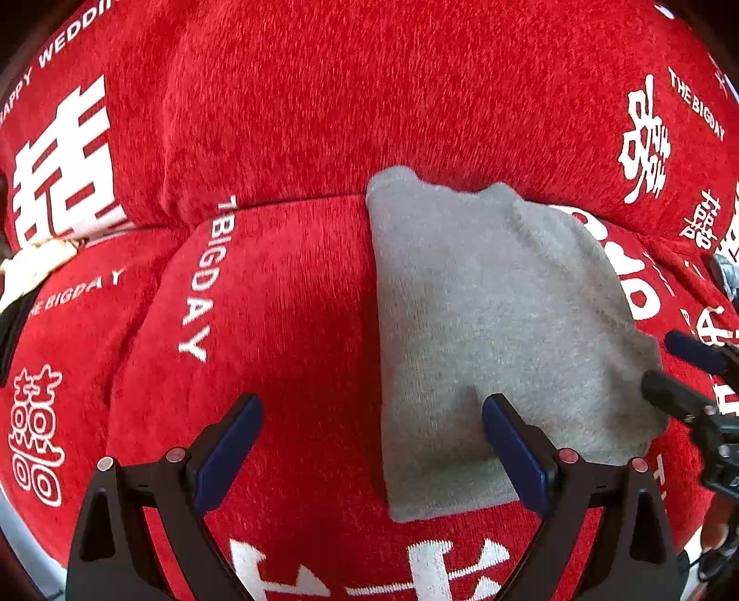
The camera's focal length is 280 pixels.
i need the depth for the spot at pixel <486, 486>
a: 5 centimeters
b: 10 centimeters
b
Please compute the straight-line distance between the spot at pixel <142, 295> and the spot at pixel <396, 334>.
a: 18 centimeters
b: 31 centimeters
b
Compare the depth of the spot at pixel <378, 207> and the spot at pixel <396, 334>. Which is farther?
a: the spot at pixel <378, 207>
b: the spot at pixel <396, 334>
a
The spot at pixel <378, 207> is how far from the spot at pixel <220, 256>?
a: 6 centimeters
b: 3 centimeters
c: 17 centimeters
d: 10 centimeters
c
